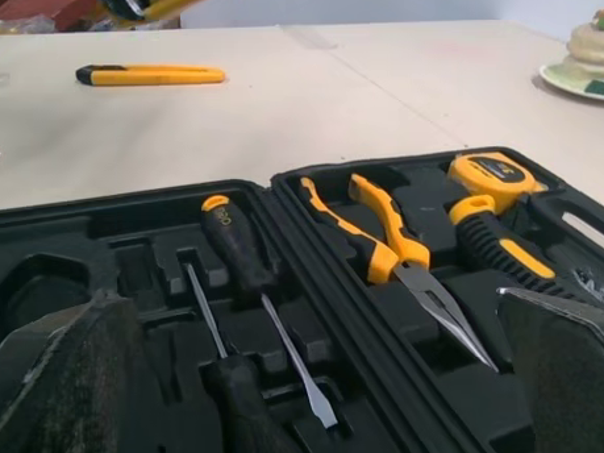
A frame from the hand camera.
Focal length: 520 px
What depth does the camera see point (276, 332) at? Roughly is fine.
22 cm

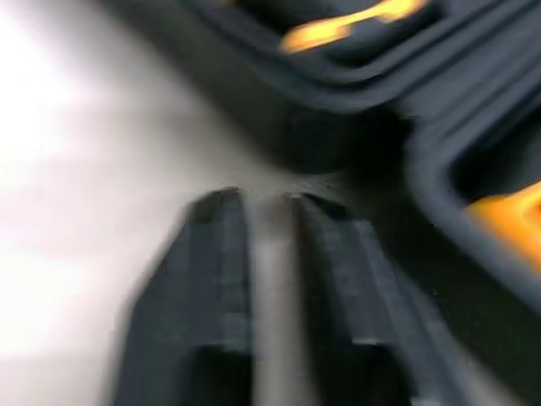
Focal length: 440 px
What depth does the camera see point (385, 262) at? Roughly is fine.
7 cm

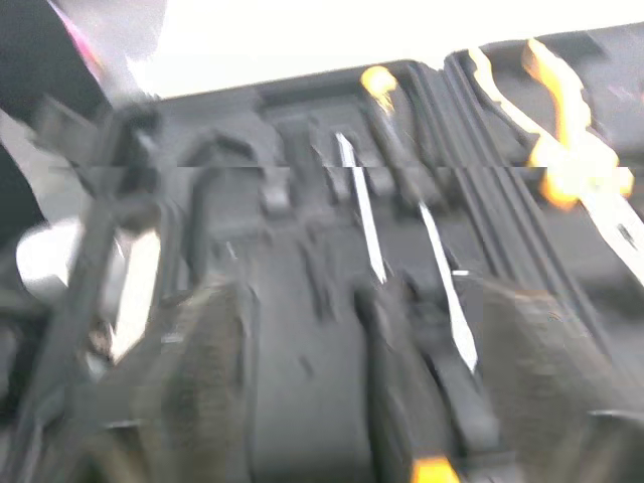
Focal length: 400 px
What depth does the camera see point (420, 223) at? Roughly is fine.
18 cm

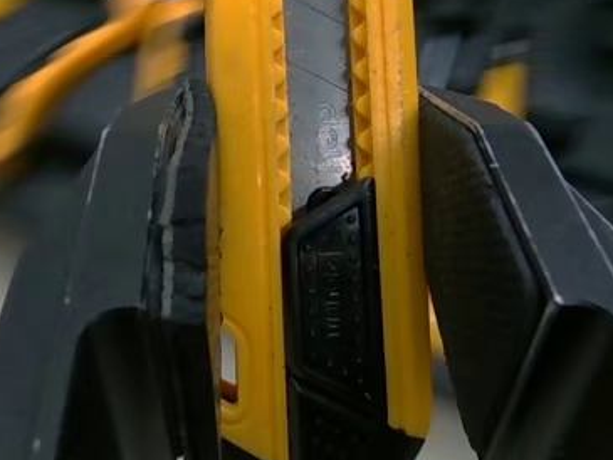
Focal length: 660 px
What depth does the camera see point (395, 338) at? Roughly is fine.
9 cm

